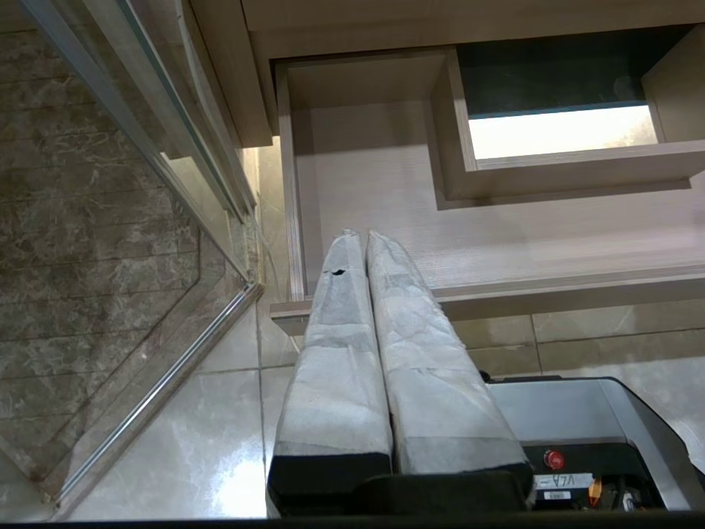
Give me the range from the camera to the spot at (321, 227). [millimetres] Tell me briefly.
793 mm from the camera.
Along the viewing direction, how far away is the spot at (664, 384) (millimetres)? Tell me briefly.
The depth is 1010 mm.
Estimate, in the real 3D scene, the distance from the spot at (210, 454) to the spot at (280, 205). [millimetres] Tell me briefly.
~544 mm
